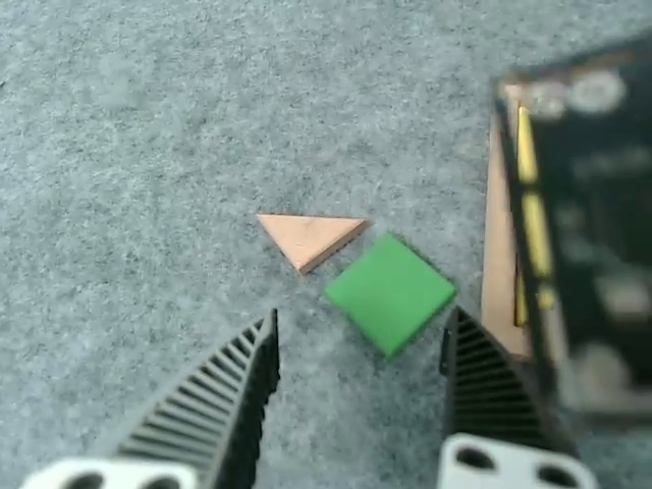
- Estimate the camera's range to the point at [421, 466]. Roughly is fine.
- Its depth is about 15 centimeters.
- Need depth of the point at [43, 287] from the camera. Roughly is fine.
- Roughly 21 centimeters from the viewpoint.
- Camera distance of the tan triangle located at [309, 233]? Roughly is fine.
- Somewhere near 19 centimeters.
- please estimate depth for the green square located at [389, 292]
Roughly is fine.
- That's 17 centimeters.
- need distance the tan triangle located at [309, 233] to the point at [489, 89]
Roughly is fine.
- Best guess: 10 centimeters.
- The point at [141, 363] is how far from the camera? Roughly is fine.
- Close to 19 centimeters.
